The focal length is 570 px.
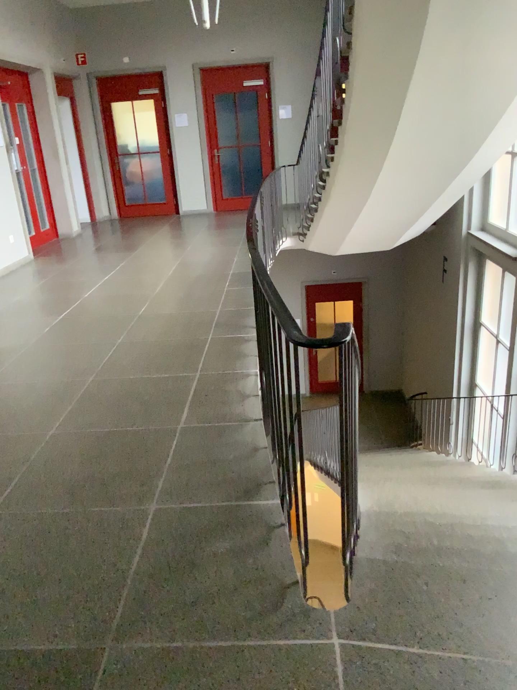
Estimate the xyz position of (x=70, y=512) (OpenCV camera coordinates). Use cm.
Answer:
(-78, 72, 237)

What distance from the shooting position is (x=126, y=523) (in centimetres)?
228

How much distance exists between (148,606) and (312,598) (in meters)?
0.54

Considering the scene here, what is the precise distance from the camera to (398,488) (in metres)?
4.50

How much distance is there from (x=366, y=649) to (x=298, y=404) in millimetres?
745

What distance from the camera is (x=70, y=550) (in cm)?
215

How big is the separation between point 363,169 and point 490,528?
3.28 m

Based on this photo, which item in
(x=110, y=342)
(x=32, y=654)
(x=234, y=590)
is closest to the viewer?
(x=32, y=654)

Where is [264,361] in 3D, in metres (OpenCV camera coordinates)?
(0.03, 0.10, 2.50)

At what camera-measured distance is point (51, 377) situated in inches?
146

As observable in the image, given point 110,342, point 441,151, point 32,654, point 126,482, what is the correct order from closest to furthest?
1. point 32,654
2. point 126,482
3. point 110,342
4. point 441,151

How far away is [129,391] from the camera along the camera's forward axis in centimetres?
345

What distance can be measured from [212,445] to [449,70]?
2.84 metres

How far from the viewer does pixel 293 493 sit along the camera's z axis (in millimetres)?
1746

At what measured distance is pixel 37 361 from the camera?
3.99 meters

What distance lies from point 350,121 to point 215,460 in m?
3.02

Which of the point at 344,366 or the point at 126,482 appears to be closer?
the point at 344,366

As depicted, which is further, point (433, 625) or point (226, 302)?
point (226, 302)

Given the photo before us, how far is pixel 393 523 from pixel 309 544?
3.68ft

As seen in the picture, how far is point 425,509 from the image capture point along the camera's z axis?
11.9ft

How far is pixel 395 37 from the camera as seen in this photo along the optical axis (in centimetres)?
349

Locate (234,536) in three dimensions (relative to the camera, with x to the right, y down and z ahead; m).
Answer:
(-0.09, 0.76, 2.17)

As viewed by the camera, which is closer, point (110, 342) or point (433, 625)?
point (433, 625)
